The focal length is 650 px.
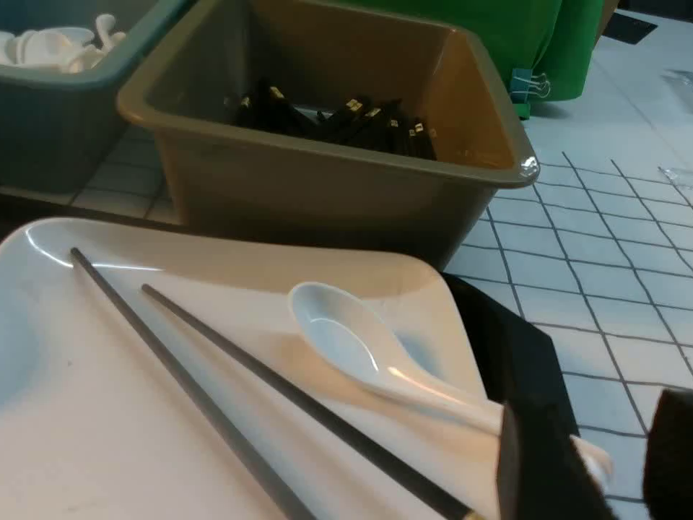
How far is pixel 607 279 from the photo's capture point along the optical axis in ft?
1.444

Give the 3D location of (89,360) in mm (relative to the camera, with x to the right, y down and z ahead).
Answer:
(-118, 46, 304)

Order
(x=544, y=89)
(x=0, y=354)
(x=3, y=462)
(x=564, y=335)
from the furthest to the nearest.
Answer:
(x=544, y=89) → (x=564, y=335) → (x=0, y=354) → (x=3, y=462)

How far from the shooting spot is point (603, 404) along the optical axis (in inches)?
13.39

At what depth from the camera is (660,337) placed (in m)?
0.395

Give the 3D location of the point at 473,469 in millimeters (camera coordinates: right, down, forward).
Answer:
(55, 91, 282)

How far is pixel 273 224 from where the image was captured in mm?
385

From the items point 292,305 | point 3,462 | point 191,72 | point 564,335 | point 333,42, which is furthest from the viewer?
point 333,42

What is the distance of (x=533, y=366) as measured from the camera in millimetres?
313

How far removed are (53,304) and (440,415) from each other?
0.642ft

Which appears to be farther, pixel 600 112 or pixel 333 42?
pixel 600 112

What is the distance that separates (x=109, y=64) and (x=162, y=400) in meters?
0.199

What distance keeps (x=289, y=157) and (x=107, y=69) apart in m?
0.121

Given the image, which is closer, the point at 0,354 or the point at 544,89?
the point at 0,354

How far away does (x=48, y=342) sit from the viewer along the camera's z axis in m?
0.309

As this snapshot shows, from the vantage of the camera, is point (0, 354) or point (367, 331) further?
point (367, 331)

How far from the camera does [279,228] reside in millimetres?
387

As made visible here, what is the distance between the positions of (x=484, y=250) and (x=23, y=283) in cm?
28.2

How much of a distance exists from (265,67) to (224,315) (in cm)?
32.3

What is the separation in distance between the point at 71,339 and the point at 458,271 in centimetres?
23.3

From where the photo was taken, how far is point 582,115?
68.3 centimetres

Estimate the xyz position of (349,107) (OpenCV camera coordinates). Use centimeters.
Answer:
(0.3, -12.9, 55.7)

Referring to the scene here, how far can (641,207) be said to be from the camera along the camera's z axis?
0.534 metres
